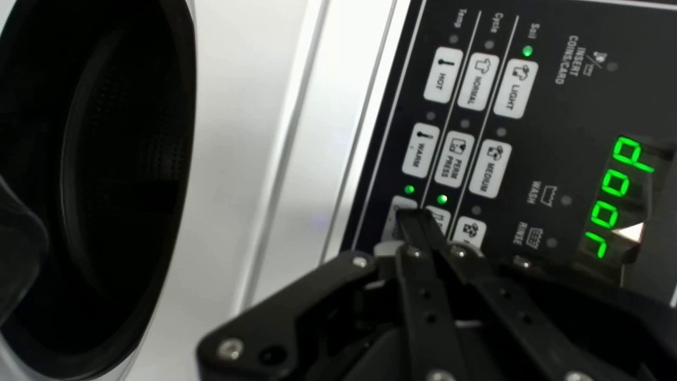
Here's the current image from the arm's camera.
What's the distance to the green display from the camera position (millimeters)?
148 mm
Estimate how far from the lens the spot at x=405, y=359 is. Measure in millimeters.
79 mm
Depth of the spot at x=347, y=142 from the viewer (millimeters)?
189 mm
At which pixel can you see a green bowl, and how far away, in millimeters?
no green bowl in this image
